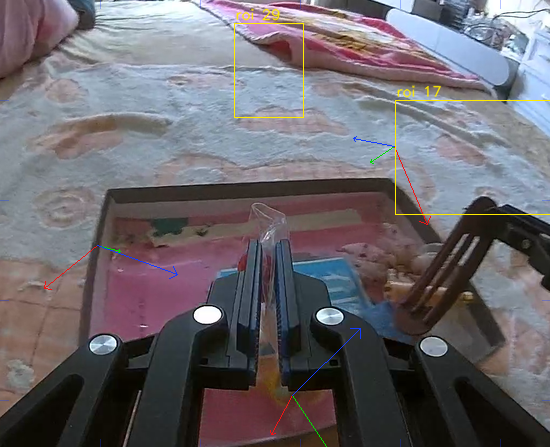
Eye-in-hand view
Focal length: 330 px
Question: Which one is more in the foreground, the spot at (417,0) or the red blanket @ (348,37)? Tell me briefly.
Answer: Should be the red blanket @ (348,37).

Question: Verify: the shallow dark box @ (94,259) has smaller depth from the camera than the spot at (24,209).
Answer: Yes

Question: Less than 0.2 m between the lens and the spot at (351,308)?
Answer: No

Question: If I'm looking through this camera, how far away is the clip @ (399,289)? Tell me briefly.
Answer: Looks like 0.242 m.

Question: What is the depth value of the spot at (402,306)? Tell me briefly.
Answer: About 0.235 m.

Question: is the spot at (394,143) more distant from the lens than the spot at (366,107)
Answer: No

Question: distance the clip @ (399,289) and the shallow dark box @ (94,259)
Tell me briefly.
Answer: 0.232 m

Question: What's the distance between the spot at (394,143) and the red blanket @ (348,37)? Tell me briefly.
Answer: Somewhere around 0.655 m.

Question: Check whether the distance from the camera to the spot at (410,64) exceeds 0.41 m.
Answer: Yes

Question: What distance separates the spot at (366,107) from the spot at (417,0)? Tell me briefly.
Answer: Around 1.926 m, point to point.

